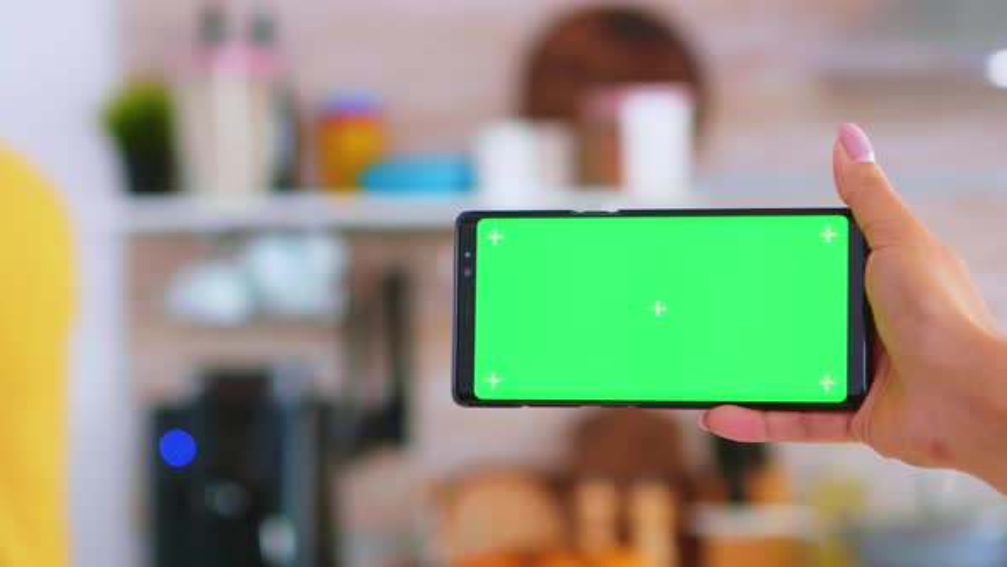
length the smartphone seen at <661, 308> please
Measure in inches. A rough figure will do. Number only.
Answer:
6
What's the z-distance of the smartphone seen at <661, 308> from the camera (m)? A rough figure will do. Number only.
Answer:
0.75
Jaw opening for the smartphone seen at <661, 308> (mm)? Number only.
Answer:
75
